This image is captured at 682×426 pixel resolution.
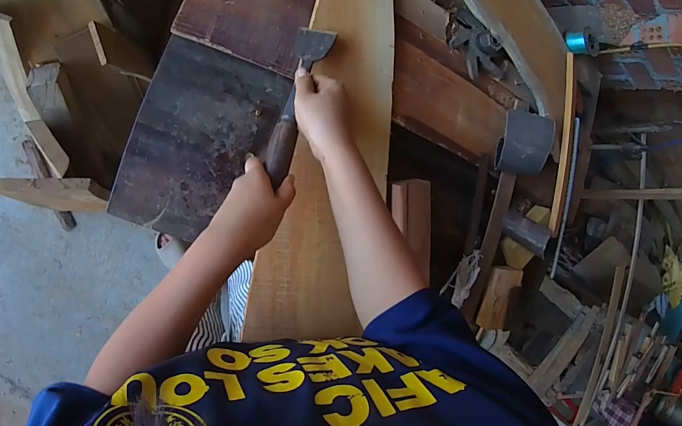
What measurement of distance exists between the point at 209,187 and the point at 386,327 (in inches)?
12.01

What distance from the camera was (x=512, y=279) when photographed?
2.277 feet

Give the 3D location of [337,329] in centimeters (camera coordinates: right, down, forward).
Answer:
(-0.3, 19.8, 62.2)

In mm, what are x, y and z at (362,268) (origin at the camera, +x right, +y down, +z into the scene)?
(23, 60, 407)

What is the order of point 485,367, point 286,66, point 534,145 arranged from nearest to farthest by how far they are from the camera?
point 485,367 → point 286,66 → point 534,145

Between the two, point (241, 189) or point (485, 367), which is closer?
point (485, 367)

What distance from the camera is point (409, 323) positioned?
36.5 centimetres

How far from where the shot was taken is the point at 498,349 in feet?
5.648

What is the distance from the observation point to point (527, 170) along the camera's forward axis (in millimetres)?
637

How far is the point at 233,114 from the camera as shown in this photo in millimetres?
493

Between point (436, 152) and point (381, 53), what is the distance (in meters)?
0.223

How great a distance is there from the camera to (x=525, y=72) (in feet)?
1.837

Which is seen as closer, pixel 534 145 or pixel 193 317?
pixel 193 317

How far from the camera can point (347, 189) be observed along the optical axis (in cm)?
40.2

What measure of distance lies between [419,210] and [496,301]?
0.292 meters

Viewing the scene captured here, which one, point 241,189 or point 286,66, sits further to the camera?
point 286,66

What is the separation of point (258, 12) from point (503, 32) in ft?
1.260

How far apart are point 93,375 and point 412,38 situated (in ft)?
2.014

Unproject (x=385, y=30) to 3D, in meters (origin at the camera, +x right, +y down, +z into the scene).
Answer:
(0.070, -0.264, 0.502)

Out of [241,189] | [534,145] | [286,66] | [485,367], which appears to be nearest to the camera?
[485,367]

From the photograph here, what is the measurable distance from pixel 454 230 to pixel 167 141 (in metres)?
0.514

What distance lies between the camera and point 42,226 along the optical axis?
1.014 meters

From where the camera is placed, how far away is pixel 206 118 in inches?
18.89
